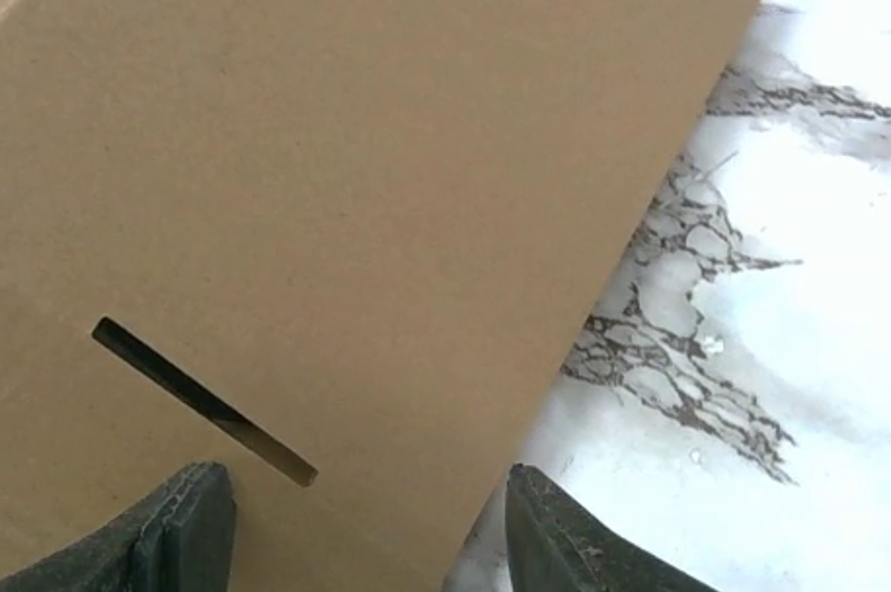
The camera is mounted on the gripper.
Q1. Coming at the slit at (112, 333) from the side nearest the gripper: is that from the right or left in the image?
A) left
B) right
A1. B

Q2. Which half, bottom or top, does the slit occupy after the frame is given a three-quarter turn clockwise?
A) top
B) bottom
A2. B

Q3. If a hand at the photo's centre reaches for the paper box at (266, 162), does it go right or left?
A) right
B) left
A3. B

